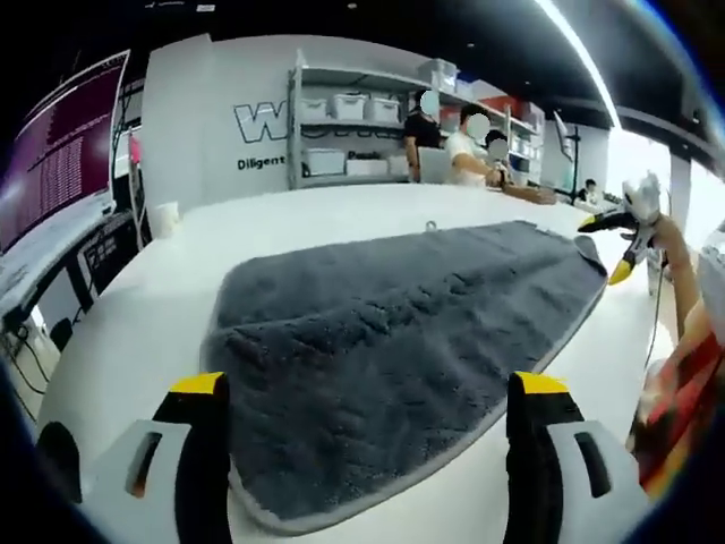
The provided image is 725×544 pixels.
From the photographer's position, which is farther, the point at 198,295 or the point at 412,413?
the point at 198,295

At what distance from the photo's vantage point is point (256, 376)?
13.6 centimetres

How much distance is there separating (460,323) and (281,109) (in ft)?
9.390

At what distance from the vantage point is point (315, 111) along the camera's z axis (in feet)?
6.264

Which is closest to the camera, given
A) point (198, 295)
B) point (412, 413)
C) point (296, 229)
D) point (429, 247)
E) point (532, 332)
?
point (412, 413)

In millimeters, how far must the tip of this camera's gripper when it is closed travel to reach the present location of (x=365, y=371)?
31

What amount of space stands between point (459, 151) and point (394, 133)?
169.8 centimetres

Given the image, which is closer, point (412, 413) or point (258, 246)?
point (412, 413)

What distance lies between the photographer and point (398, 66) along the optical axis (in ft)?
7.605

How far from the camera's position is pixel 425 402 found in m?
0.127

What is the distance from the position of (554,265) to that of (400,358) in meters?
0.328

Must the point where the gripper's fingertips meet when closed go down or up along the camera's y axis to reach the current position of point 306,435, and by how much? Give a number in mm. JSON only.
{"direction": "down", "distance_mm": 39}

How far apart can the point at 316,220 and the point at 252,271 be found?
262mm

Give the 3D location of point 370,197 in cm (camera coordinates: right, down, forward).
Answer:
(1.2, -24.7, 78.2)

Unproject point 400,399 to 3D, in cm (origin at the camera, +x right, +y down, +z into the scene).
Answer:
(2.0, 7.8, 13.0)

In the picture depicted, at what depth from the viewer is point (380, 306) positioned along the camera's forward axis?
0.656 feet

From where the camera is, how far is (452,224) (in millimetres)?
484

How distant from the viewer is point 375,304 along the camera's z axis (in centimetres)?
20.1

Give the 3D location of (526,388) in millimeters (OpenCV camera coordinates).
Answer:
(63, 46, 71)

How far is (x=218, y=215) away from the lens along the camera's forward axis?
625mm

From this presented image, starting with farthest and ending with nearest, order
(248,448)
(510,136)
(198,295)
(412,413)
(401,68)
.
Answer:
(510,136) → (401,68) → (198,295) → (412,413) → (248,448)

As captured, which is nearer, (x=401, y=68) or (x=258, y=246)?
(x=258, y=246)

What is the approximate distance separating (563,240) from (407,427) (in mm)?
578

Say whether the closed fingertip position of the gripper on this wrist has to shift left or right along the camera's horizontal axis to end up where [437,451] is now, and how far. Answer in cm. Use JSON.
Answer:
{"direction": "right", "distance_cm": 4.0}

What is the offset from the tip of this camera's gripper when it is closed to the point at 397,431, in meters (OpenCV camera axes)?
(0.019, 0.037, -0.014)

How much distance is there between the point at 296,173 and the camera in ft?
6.727

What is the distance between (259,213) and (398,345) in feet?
1.870
